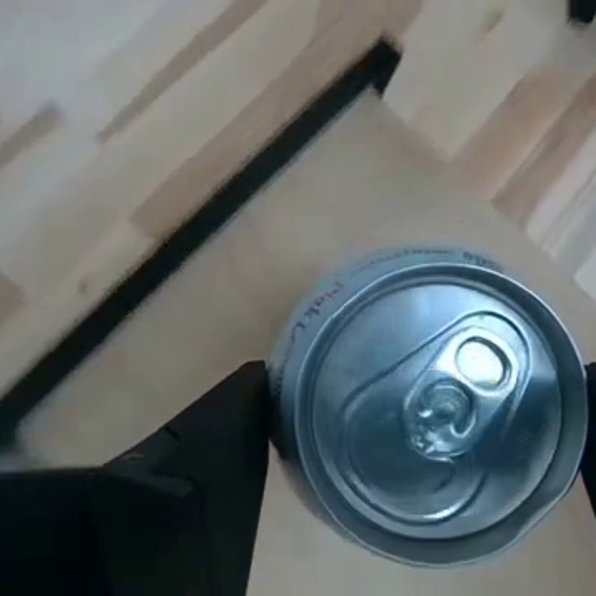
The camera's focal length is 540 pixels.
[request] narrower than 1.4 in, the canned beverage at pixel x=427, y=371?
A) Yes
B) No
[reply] B)
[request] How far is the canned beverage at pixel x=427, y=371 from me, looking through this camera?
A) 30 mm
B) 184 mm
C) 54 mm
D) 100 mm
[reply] D)
